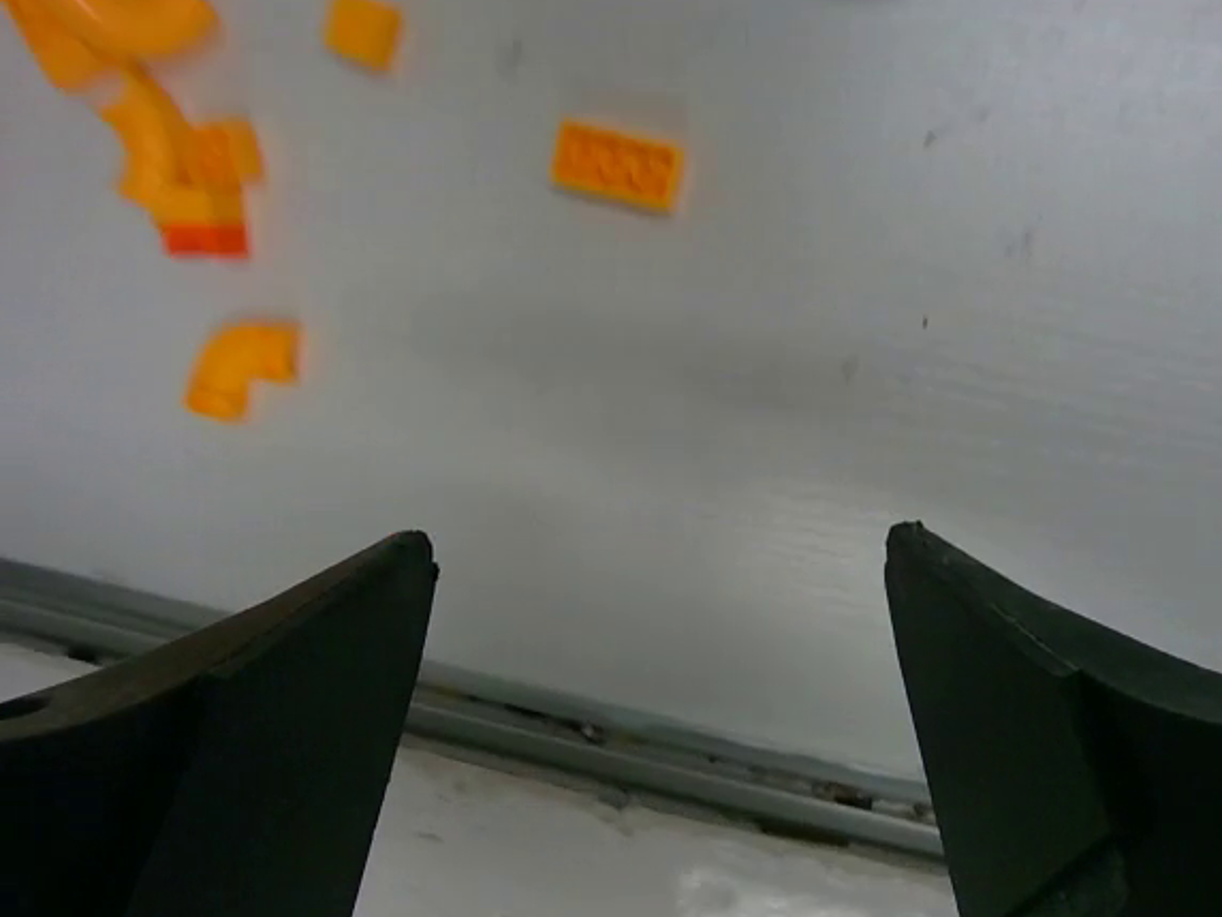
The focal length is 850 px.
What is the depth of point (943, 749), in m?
0.117
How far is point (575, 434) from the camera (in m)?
0.241
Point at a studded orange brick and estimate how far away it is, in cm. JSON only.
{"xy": [605, 163], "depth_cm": 21.9}
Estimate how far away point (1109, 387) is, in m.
0.213
